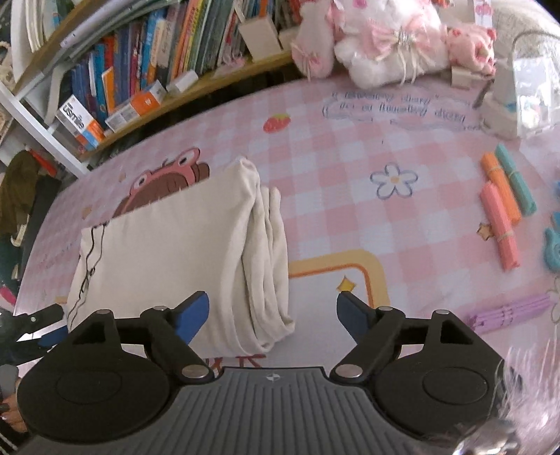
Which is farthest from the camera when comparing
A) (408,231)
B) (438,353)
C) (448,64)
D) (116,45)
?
(116,45)

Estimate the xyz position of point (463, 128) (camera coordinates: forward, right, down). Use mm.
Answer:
(210, 209, -113)

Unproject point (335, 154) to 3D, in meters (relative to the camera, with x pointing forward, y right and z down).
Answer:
(0.257, 0.066, -0.081)

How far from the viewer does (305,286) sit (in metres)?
0.198

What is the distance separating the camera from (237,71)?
0.384m

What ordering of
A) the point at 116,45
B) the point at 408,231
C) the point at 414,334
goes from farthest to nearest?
the point at 116,45 → the point at 408,231 → the point at 414,334

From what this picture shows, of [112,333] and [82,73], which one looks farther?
[82,73]

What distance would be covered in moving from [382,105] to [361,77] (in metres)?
0.045

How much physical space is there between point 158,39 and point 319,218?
0.469 meters

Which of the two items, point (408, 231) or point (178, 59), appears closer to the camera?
point (408, 231)

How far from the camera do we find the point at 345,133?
10.49 inches

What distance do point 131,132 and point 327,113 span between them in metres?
0.495

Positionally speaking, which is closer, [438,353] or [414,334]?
[438,353]

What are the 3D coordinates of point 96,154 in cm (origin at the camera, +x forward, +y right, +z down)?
(56.5, -46.8, -20.9)

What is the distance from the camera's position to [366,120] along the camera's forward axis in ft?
0.871

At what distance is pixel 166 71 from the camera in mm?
444

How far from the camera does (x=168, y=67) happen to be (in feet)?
1.428

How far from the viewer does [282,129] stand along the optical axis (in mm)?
310

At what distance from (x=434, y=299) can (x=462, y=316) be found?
0.026 m

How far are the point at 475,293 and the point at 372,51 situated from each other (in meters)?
0.281

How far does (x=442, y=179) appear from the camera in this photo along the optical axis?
0.195 meters

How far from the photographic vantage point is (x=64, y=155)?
496mm

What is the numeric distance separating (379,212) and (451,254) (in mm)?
71
